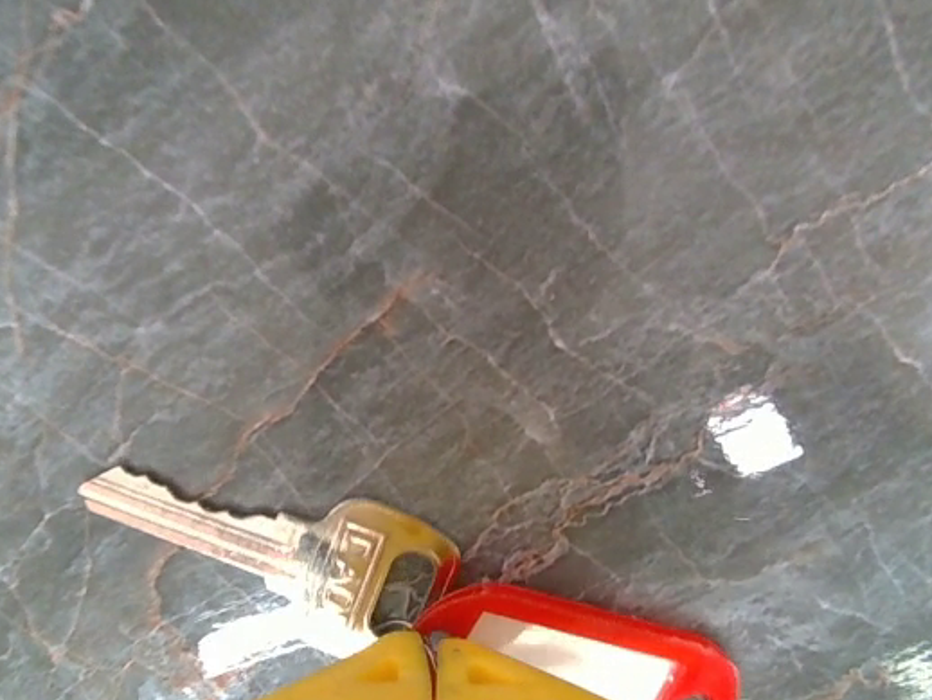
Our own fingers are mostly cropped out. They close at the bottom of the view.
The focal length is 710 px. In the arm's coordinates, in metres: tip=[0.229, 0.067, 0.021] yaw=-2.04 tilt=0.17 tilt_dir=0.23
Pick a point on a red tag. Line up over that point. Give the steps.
Red tag: at (594, 657)
Where the gripper would land: (447, 639)
Error right in the picture ≈ 0.021 m
Error up in the picture ≈ -0.002 m
Picture right, in the arm's axes = (cos(yaw), sin(yaw)) = (cos(-2.04), sin(-2.04)) = (-0.452, -0.892)
Picture up, in the arm's axes = (-sin(yaw), cos(yaw)) = (0.892, -0.452)
Move = error right * picture right + error up * picture up = 0.021 * (-0.452, -0.892) + (-0.002) * (0.892, -0.452) = (-0.011, -0.018) m
Target = tip + move = (0.229, 0.067) + (-0.011, -0.018) = (0.218, 0.049) m
Length of the move = sqrt((-0.011)^2 + (-0.018)^2) = 0.021 m
Lined up before moving (within 0.02 m)? 0.021 >= 0.02, so no
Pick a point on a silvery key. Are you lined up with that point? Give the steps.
Silvery key: at (256, 535)
Where the gripper would land: (447, 639)
Error right in the picture ≈ -0.027 m
Error up in the picture ≈ 0.014 m
Picture right, in the arm's axes = (cos(yaw), sin(yaw)) = (cos(-2.04), sin(-2.04)) = (-0.452, -0.892)
Picture up, in the arm's axes = (-sin(yaw), cos(yaw)) = (0.892, -0.452)
Move = error right * picture right + error up * picture up = -0.027 * (-0.452, -0.892) + 0.014 * (0.892, -0.452) = (0.025, 0.018) m
Target = tip + move = (0.229, 0.067) + (0.025, 0.018) = (0.254, 0.085) m
Length of the move = sqrt(0.025^2 + 0.018^2) = 0.031 m
Lined up (within 0.02 m)? 0.031 >= 0.02, so no
